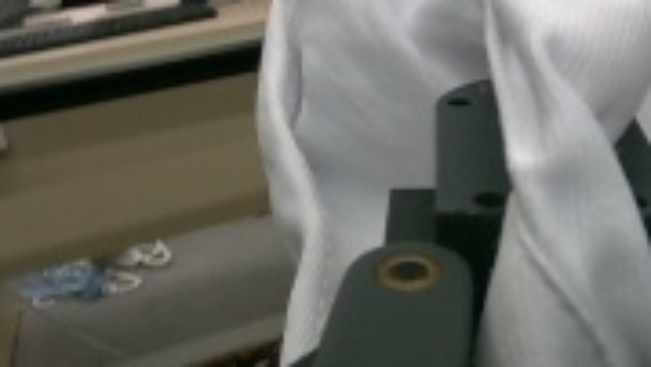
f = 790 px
- What's the as-the-crow-flies distance from the surface at [598, 216] to the surface at [27, 139]? A rough figure will do.
- ~4 ft
- What's the as-the-crow-flies distance from the surface at [605, 270] to the surface at [172, 216]? A rough figure will do.
- ~5 ft
- What's the as-the-crow-flies distance from the surface at [569, 172] to the surface at [227, 154]? A rough figure will do.
- ~5 ft
